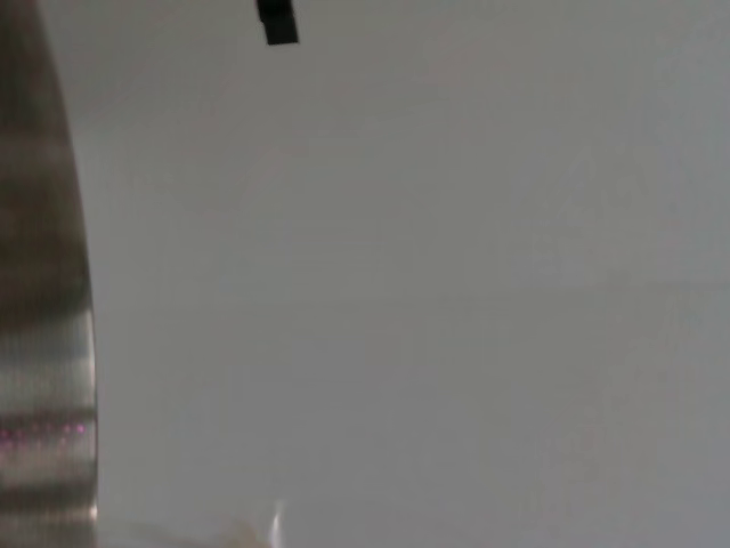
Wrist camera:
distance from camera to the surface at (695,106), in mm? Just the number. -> 520
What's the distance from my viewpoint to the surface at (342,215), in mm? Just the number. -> 506
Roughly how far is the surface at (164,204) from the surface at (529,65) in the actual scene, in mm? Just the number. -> 278
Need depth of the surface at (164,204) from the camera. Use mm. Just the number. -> 486
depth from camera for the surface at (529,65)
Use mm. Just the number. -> 500
